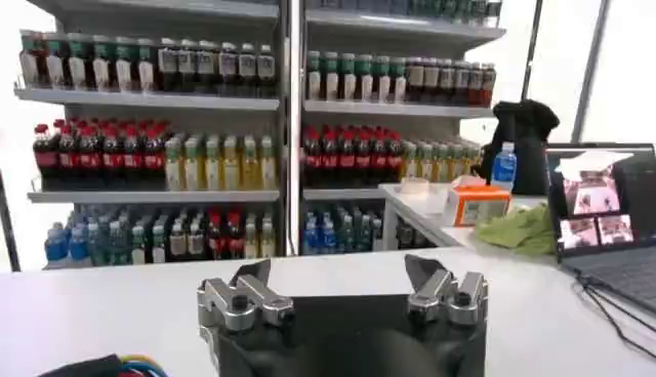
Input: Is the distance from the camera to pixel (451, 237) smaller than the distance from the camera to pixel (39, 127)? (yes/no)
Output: Yes.
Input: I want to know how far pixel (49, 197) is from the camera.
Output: Around 1.2 m.
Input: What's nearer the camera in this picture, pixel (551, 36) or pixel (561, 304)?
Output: Pixel (561, 304).
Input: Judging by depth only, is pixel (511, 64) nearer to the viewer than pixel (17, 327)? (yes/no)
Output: No.
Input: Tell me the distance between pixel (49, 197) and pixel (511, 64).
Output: Around 2.4 m.
